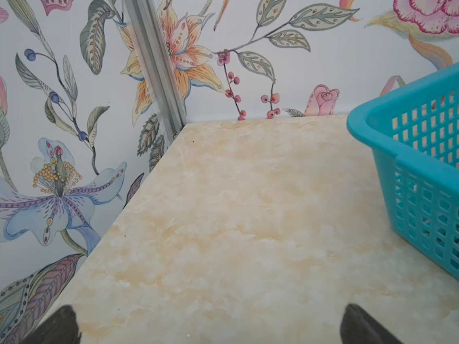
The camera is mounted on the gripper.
Would the gripper have to move left or right to meet the basket near (455, 225)? Tell me briefly. From what I can see, right.
How far should the end effector advance along its axis to be level with the basket near (455, 225)? Tell me briefly. 7 cm.
